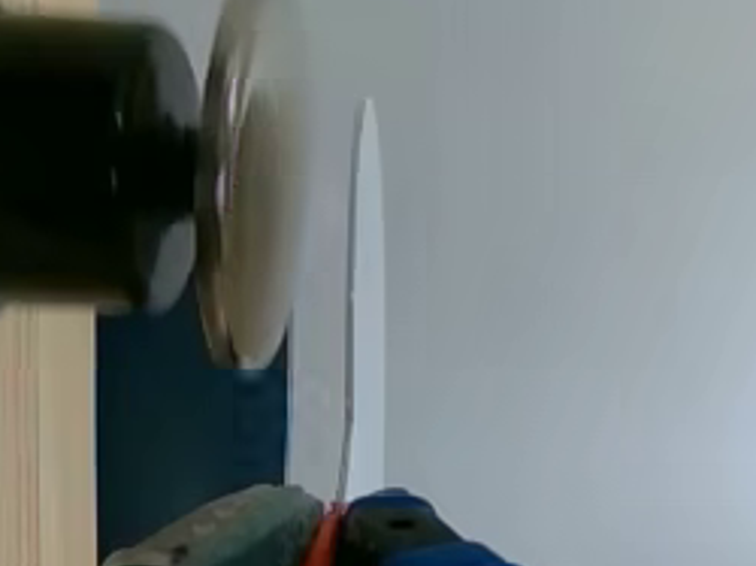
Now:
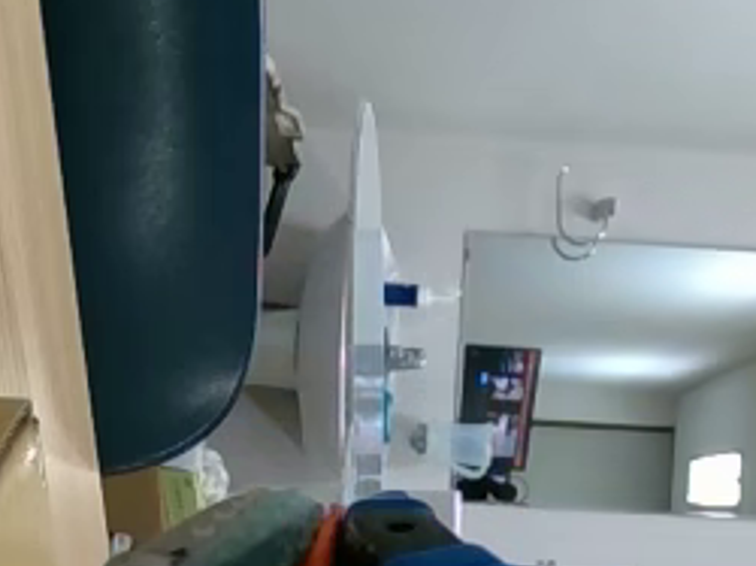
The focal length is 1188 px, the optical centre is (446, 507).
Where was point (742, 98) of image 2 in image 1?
out of view
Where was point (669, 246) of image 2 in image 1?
out of view
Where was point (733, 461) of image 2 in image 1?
out of view
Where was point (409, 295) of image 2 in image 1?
out of view
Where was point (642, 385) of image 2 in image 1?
out of view
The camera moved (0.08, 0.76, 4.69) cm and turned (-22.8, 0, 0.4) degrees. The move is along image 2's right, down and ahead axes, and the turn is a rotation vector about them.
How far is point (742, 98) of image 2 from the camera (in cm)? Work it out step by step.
Same point in image 1: out of view, so can't triangulate
Estimated depth ≈ 227.8 cm
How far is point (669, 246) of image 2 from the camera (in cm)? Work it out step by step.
Same point in image 1: out of view, so can't triangulate
Estimated depth ≈ 254.6 cm
